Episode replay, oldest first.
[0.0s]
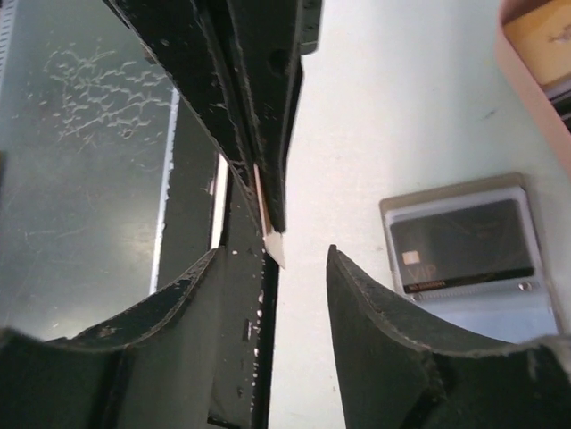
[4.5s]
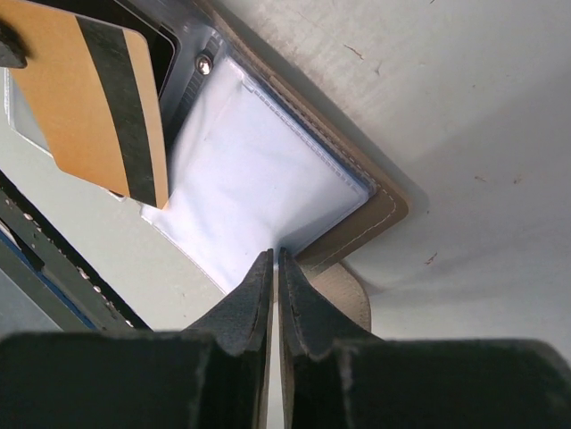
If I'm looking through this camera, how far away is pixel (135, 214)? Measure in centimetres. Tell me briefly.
Measured from the camera, pixel (135, 214) is 19.7cm away.
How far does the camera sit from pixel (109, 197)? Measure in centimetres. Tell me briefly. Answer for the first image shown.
The distance from the camera to pixel (109, 197) is 43.6cm.
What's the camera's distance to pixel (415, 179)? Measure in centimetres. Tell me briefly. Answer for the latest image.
The depth at pixel (415, 179) is 11.6cm.
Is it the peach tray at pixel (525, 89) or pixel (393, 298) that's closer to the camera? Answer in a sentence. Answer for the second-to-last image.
Comparing how far the peach tray at pixel (525, 89) and pixel (393, 298) are from the camera, the nearer is pixel (393, 298).
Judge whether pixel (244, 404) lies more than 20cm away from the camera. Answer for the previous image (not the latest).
Yes
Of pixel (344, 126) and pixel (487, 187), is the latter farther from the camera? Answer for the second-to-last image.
No
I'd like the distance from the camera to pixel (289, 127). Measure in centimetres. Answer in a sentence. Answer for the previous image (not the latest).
Relative to the camera, pixel (289, 127) sits at a depth of 15.1cm.
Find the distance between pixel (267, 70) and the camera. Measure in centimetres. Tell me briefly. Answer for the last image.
The camera's distance to pixel (267, 70) comes out to 11.4cm.
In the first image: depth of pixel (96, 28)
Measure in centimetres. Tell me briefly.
The image puts pixel (96, 28) at a depth of 50.0cm.
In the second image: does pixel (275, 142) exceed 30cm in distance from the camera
No
